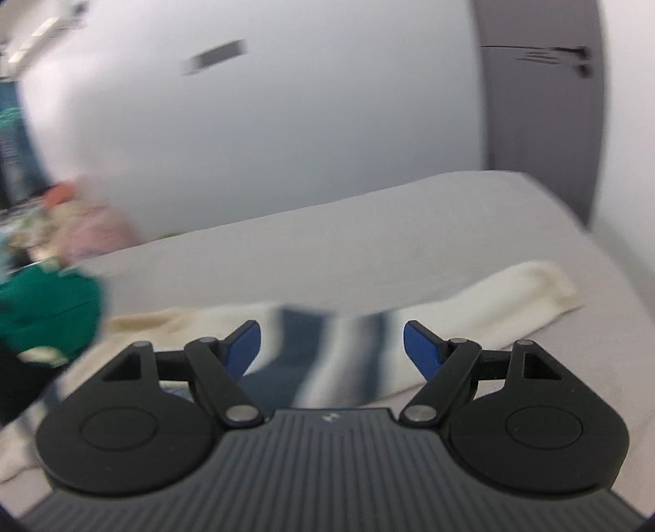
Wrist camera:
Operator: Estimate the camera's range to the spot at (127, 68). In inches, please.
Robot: 46.8
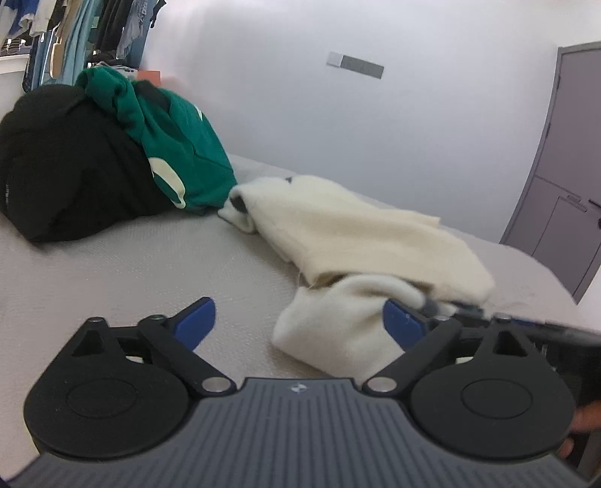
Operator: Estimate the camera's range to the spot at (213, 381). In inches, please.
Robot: 2.5
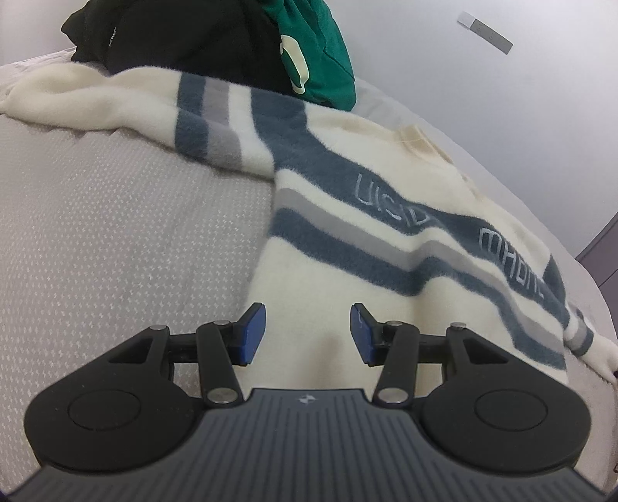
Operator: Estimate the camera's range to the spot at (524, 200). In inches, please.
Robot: 57.9
